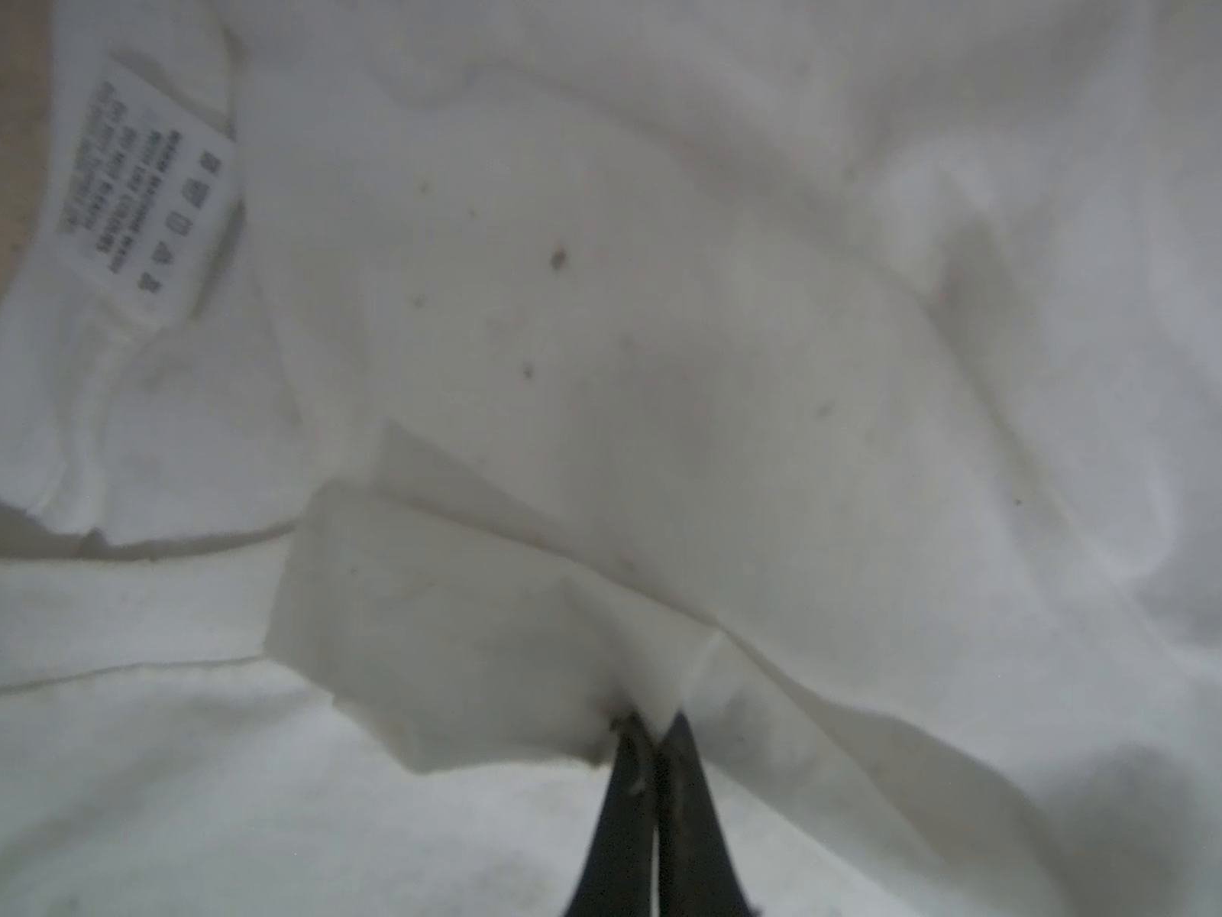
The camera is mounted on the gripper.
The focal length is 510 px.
What's the camera's distance to the care label in cm? Round it.
~8 centimetres
4.5 centimetres: is the care label wider than that? (yes/no)
No
